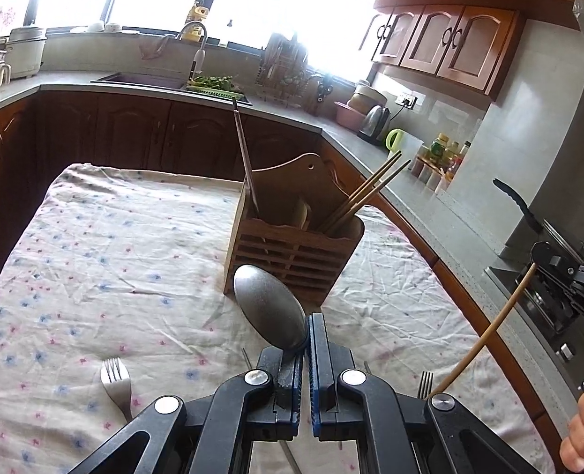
I need the actual distance from pixel x=116, y=341 to pixel x=258, y=36, not the on-screen one. Round it.
Answer: 2.0m.
What is the distance between the camera and pixel x=210, y=13? Round it.
Answer: 1.4m.
How far is pixel x=258, y=36 from me, looking through this camera? Round it.
Answer: 1.6m.
Can you tell how far pixel x=400, y=23 is from the camera? Round it.
Answer: 1.2m.
In this image, is pixel x=303, y=458 over 0.12m away from the camera?
Answer: Yes.
What distance is there between pixel x=303, y=458 and pixel x=251, y=278? Round it.
Answer: 0.2m.
Find the distance between pixel x=192, y=58 and the camera. Round it.
Answer: 1.4m.
